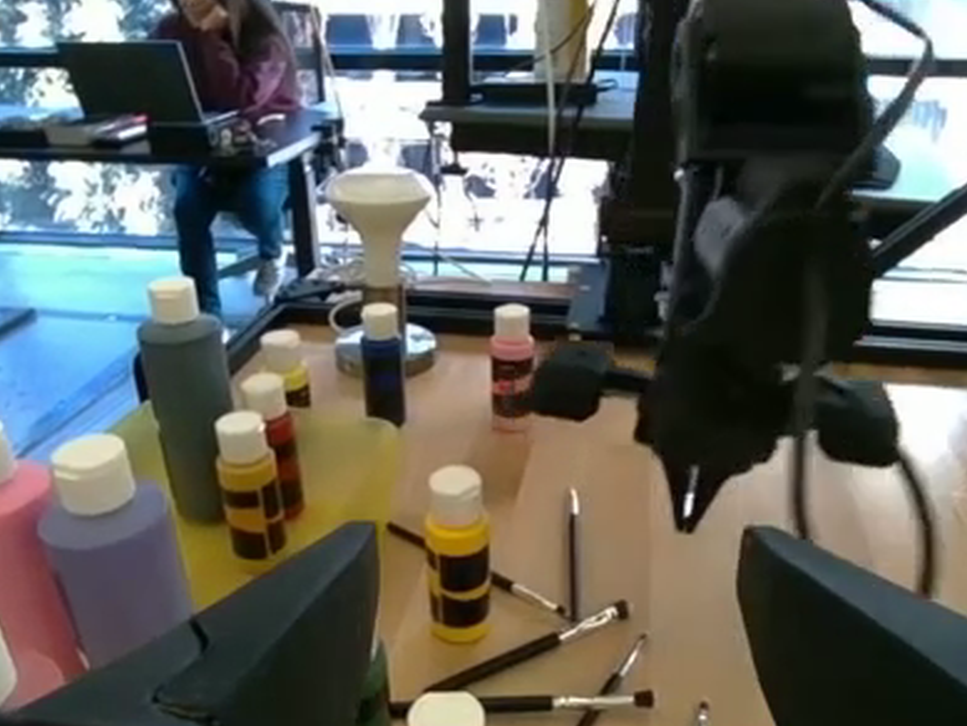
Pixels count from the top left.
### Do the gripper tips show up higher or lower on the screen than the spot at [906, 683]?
Higher.

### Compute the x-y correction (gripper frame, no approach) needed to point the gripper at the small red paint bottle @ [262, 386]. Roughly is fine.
Left: 15 centimetres and down: 10 centimetres.

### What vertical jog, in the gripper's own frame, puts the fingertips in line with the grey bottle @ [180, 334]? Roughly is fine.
Down: 6 centimetres.

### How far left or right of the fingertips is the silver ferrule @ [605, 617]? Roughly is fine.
Right: 6 centimetres.

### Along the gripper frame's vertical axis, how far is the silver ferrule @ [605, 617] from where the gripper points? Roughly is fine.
Down: 21 centimetres.

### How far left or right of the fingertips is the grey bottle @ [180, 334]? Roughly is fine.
Left: 19 centimetres.

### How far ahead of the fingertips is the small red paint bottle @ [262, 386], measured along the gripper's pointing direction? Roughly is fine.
39 centimetres.

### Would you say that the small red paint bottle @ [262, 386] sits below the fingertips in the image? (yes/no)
No.

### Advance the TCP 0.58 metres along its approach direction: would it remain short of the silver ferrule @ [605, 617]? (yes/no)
No.

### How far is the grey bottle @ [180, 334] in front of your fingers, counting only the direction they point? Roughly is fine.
38 centimetres.

